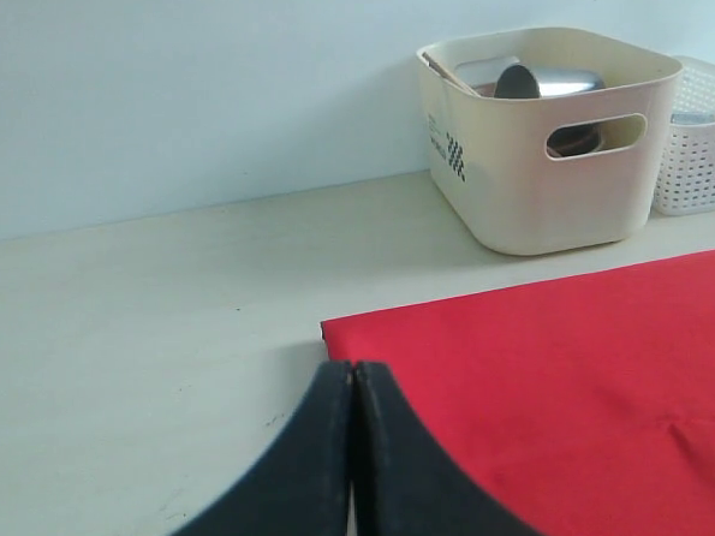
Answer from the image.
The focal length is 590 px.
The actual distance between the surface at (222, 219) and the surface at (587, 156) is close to 376 mm.
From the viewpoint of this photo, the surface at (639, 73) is 521 mm away.
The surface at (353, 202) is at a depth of 650 mm.
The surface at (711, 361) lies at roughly 380 mm from the camera.
